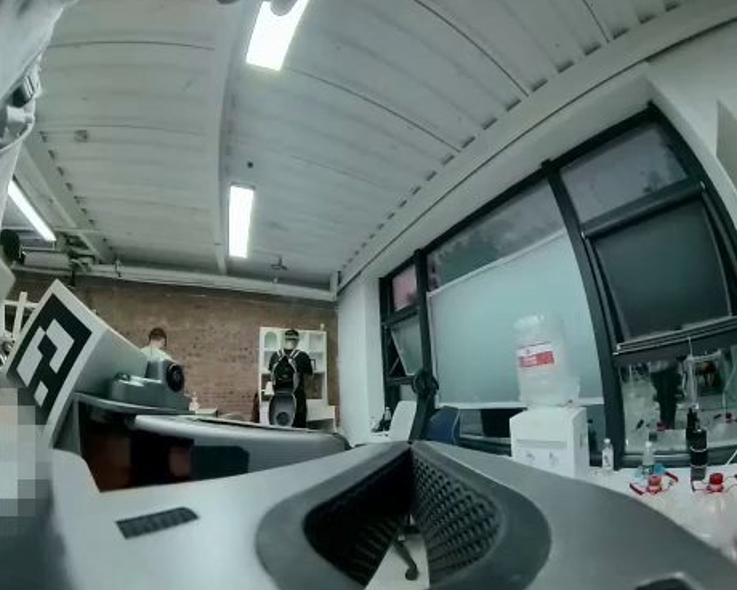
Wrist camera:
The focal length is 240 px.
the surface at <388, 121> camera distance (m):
1.69
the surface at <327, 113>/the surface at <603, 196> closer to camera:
surface at <603, 196>
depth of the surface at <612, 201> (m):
1.05
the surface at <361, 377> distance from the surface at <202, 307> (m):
2.61
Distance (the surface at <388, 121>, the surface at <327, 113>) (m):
0.45
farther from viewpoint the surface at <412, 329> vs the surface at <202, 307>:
surface at <202, 307>
